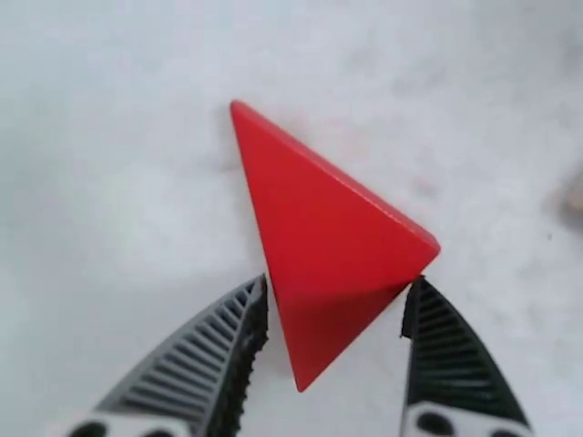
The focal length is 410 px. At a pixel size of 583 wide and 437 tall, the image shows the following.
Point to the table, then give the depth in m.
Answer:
(110,137), 0.119 m

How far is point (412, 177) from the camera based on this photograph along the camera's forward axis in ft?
0.395

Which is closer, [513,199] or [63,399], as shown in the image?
[513,199]

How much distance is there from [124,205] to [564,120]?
0.422 ft

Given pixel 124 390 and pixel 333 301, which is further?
pixel 333 301

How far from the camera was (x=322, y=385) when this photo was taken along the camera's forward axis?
153mm

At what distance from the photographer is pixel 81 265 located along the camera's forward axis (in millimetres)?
136

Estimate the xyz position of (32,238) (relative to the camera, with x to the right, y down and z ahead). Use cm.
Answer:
(-8.4, 0.5, 13.3)

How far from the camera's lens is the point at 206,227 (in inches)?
5.06

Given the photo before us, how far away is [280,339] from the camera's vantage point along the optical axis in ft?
0.472

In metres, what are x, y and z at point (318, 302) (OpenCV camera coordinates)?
(0.008, 0.025, 0.128)

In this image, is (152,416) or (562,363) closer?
(152,416)

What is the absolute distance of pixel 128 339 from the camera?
147 millimetres

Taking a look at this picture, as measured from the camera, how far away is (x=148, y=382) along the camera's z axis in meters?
0.086

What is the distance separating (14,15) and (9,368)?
0.406ft

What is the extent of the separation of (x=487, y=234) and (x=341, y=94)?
6.2 cm

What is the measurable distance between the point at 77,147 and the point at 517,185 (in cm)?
12.9

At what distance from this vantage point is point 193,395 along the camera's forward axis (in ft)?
0.276

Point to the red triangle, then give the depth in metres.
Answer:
(318, 228), 0.118 metres
